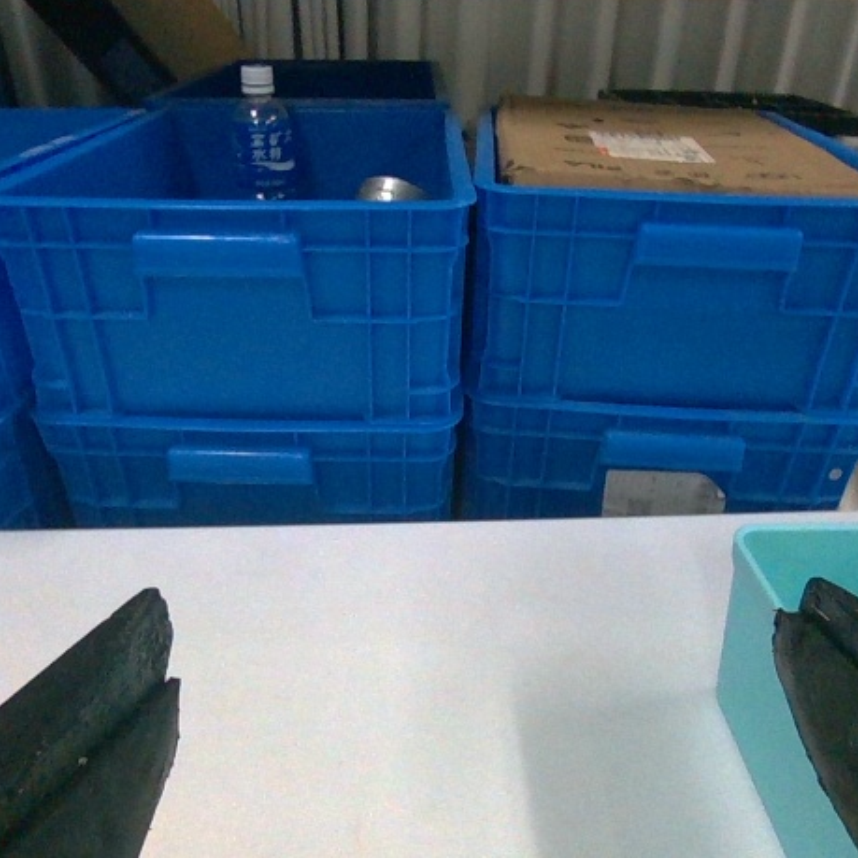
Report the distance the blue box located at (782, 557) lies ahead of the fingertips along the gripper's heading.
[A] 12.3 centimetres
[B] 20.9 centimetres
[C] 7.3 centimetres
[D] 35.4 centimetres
B
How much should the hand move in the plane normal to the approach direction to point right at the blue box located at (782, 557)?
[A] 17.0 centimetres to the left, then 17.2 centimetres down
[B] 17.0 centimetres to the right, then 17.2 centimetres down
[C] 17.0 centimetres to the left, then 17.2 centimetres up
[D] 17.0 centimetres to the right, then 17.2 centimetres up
B
